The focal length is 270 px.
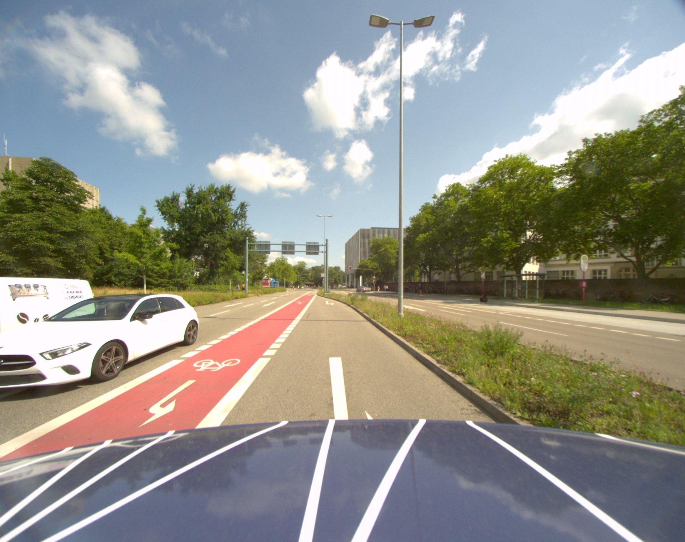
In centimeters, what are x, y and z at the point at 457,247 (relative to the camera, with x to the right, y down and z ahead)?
(1549, -315, 3713)

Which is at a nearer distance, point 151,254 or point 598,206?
point 151,254

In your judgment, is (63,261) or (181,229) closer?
(63,261)

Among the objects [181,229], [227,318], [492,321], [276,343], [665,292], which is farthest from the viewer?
[181,229]

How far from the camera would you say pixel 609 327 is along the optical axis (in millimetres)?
11774

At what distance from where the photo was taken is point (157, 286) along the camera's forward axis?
32685mm

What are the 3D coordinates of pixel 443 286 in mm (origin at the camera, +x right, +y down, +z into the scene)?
(17857, 2833, 48375)

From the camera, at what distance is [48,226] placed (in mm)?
20459

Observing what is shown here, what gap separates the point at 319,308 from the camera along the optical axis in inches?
734

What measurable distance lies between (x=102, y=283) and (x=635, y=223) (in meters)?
51.2

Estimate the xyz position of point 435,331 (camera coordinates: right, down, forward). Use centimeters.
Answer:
(276, 181, 797)

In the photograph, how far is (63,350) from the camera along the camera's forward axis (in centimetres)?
383

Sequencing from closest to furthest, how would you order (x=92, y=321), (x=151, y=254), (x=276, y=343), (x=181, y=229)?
(x=92, y=321) → (x=276, y=343) → (x=151, y=254) → (x=181, y=229)

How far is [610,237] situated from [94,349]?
39707mm

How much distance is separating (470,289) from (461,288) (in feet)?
5.97

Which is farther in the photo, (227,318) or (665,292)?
(665,292)

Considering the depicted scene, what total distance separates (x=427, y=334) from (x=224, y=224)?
45.9 m

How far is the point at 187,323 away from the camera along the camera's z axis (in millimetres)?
6894

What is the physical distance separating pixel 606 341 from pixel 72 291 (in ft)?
50.6

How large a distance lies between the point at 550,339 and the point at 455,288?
3913 centimetres

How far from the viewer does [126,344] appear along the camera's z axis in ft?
15.6

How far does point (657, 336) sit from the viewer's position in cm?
980

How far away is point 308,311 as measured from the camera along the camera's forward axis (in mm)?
16945
